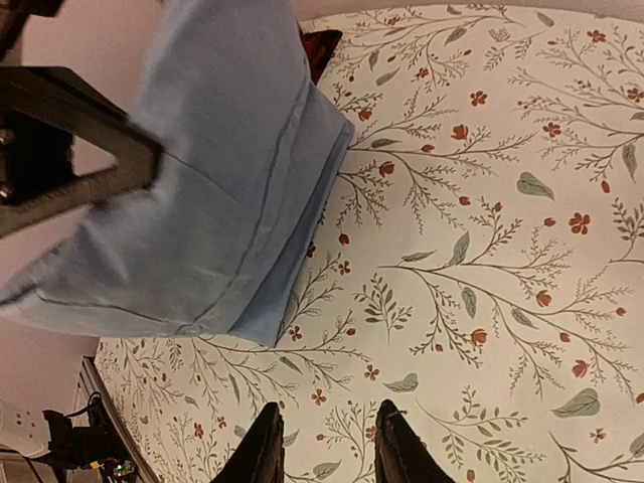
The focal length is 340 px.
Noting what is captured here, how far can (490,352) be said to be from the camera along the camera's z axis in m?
0.210

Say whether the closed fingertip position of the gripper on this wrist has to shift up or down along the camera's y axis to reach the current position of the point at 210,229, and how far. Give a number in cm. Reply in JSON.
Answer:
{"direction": "up", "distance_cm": 5.7}

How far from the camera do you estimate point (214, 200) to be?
156mm

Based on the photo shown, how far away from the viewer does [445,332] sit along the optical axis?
0.765 ft

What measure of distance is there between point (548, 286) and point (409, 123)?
19.0cm

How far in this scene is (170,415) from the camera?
37.4 cm

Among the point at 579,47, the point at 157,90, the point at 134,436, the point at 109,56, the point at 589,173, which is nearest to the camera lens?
the point at 157,90

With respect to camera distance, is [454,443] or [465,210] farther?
[465,210]

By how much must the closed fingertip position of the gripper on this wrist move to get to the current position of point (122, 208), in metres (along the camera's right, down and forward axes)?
(-0.078, -0.064, 0.022)

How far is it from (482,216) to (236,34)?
207 millimetres

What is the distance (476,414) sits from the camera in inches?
7.93

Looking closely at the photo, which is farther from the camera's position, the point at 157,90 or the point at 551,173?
the point at 551,173

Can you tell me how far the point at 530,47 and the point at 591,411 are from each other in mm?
308

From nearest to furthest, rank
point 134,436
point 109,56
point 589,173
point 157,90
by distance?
point 157,90, point 589,173, point 134,436, point 109,56

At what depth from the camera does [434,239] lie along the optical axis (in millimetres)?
259

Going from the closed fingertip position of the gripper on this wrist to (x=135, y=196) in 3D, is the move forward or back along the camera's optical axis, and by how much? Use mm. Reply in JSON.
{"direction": "forward", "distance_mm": 22}

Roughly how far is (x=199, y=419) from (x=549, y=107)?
1.553 feet

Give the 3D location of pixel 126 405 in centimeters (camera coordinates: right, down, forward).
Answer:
(-31.4, 26.3, 44.0)

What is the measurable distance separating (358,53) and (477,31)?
0.475 feet

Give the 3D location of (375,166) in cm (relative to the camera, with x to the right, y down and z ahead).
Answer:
(4.8, -6.7, 31.0)

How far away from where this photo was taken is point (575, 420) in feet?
0.530

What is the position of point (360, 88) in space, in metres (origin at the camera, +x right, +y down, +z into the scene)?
(0.040, -0.166, 0.351)

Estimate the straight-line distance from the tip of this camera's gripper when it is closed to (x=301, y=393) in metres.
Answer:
0.209

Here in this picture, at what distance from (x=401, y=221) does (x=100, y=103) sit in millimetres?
233

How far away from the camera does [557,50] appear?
232mm

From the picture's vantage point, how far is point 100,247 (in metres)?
0.113

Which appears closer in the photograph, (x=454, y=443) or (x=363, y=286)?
(x=454, y=443)
